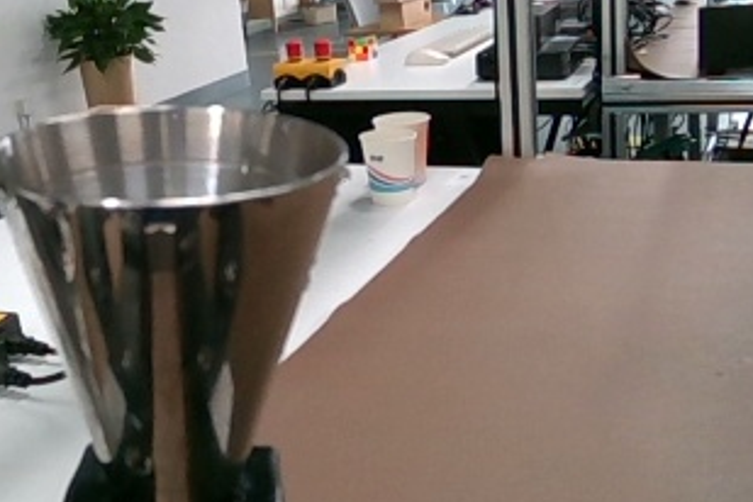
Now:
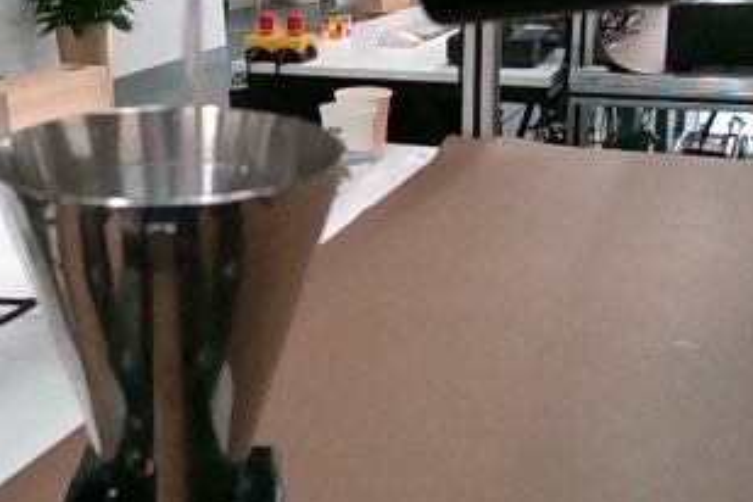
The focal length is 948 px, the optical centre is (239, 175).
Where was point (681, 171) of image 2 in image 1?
[728, 180]
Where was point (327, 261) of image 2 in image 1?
[381, 293]
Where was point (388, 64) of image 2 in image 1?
[418, 84]
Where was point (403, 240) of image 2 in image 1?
[455, 266]
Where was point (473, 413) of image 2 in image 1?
[547, 443]
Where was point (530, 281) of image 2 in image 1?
[587, 303]
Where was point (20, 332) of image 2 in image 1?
hidden
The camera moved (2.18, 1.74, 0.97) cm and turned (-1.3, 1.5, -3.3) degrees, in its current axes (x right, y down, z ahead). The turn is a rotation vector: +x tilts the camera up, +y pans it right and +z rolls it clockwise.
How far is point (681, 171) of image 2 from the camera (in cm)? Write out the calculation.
In image 1: (728, 180)
Lens distortion: small
Corrected for the turn = (728, 180) rotated by (1.3, -1.5, 3.3) degrees = (696, 186)
Shift in x = 696 - 681 = 15 px
Pixels from centre = 696 - 239 = 457 px
Depth = (focal length × move right - pixels from centre × move ahead) / shift = (948 × 2.18 - 457 × 0.97) / 15 = (2066.64 - 443.29) / 15 = 1623.35 / 15 = 108.2 cm
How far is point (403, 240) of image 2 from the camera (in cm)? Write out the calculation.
In image 1: (455, 266)
Lens distortion: small
Corrected for the turn = (455, 266) rotated by (1.3, -1.5, 3.3) degrees = (424, 255)
Shift in x = 424 - 403 = 21 px
Pixels from centre = 424 - 239 = 185 px
Depth = (focal length × move right - pixels from centre × move ahead) / shift = (948 × 2.18 - 185 × 0.97) / 21 = (2066.64 - 179.45) / 21 = 1887.19 / 21 = 89.9 cm
